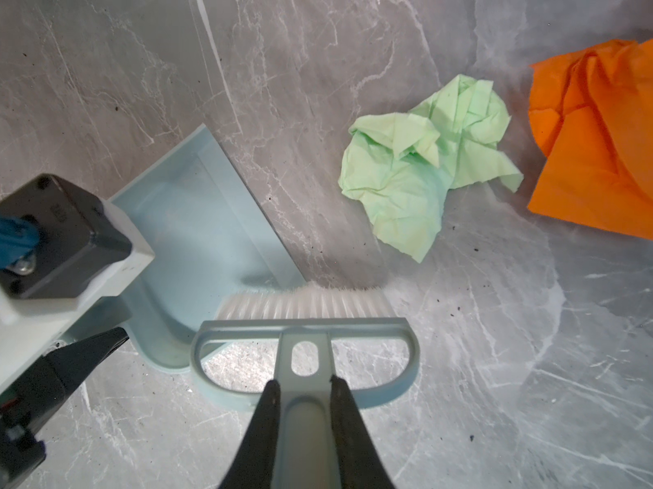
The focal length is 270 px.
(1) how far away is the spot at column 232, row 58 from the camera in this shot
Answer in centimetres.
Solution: 19.0
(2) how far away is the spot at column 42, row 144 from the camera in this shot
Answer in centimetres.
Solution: 20.1
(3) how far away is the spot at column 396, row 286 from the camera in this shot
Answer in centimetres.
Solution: 18.9
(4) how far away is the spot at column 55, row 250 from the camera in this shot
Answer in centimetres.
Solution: 9.3
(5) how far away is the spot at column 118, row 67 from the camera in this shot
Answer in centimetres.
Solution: 19.6
